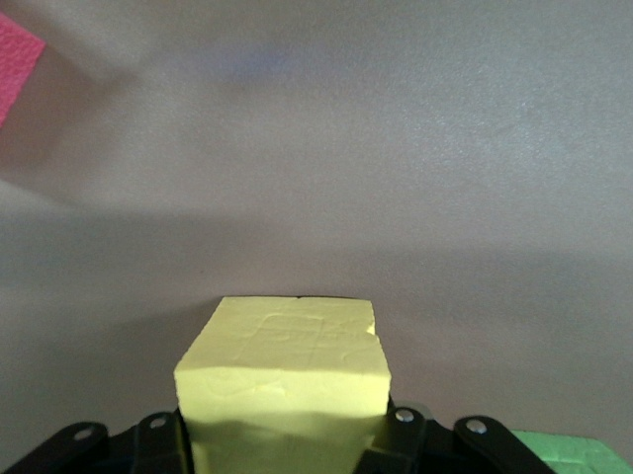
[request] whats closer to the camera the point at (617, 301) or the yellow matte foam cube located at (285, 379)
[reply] the yellow matte foam cube located at (285, 379)
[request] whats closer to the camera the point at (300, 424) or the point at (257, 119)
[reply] the point at (300, 424)
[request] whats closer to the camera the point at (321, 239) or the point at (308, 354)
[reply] the point at (308, 354)
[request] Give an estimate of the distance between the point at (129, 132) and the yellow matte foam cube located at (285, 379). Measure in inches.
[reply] around 5 in
